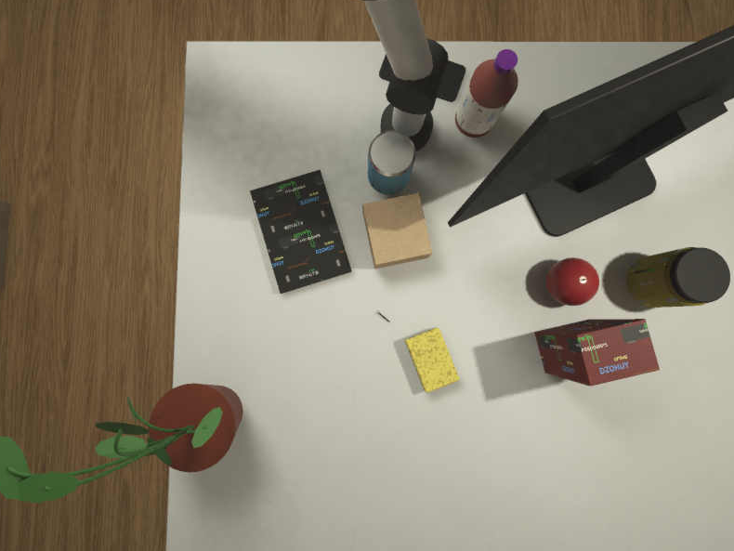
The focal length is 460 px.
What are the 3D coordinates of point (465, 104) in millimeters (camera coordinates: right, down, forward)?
(161, -279, 743)

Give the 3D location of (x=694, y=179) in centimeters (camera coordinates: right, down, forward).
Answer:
(58.4, -17.1, 81.6)

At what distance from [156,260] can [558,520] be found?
1.467 metres

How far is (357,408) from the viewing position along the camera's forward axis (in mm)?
773

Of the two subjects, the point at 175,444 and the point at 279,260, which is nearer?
the point at 175,444

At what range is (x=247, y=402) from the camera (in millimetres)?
773

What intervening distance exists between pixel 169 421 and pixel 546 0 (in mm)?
1933

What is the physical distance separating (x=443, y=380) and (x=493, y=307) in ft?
0.510

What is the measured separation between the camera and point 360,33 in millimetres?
1730

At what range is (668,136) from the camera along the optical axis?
0.562 metres

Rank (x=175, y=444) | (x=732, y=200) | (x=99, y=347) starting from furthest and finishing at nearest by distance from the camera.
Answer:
(x=99, y=347), (x=732, y=200), (x=175, y=444)

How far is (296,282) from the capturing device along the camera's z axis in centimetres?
78.0

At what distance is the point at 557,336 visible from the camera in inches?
27.44

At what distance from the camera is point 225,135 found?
2.684ft

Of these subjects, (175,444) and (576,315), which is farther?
(576,315)

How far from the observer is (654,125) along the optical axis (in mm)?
588

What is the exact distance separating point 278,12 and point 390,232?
4.647 ft
